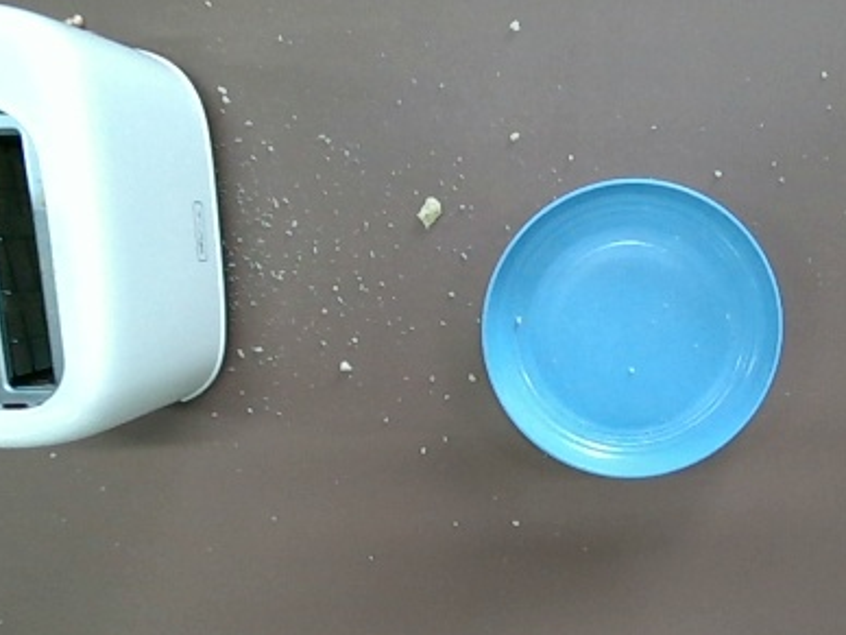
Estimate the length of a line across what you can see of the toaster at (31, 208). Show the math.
Real size ≈ 21.6 cm
Edges: (13, 6), (54, 443)
Size in the image = √((54 - 13)² + (443 - 6)²) = 439 px
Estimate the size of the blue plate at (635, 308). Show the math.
Real size ≈ 19.8 cm
Edges: (526, 434), (738, 221)
Size in the image = √((738 - 526)² + (434 - 221)²) = 301 px
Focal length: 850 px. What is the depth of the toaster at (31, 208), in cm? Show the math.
Depth = focal length · real size / size in the image = 850 · 21.6 / 439 = 41.8 cm
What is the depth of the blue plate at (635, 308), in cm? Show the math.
Depth = focal length · real size / size in the image = 850 · 19.8 / 301 = 55.9 cm
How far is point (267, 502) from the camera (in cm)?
61.1
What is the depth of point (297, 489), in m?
0.608
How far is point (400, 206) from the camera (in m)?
0.569
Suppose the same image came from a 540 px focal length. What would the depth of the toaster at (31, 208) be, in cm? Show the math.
Depth = focal length · real size / size in the image = 540 · 21.6 / 439 = 26.6 cm
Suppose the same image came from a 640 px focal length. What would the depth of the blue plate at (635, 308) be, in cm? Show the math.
Depth = focal length · real size / size in the image = 640 · 19.8 / 301 = 42.1 cm
